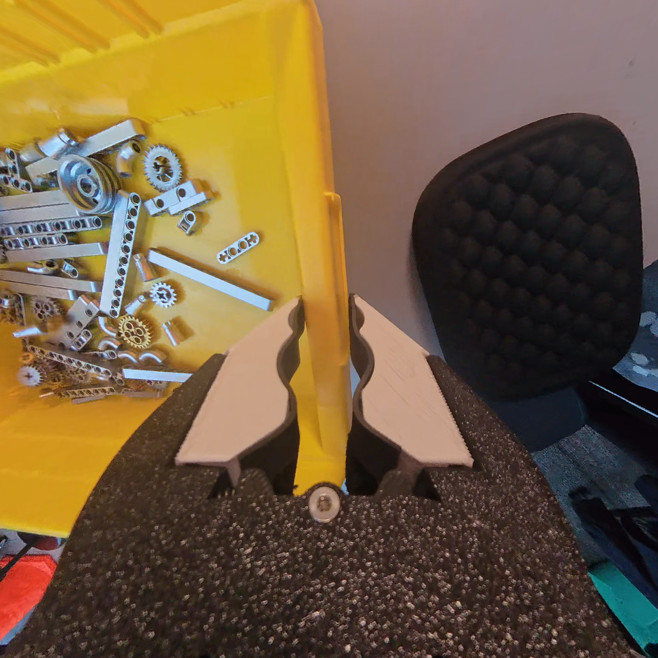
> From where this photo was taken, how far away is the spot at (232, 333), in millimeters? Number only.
205
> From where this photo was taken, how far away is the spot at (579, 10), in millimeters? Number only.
146
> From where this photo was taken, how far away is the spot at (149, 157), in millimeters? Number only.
164
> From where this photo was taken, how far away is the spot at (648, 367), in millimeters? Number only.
259
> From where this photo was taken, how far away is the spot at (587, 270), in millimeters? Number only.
174
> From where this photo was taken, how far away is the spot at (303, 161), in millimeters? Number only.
111
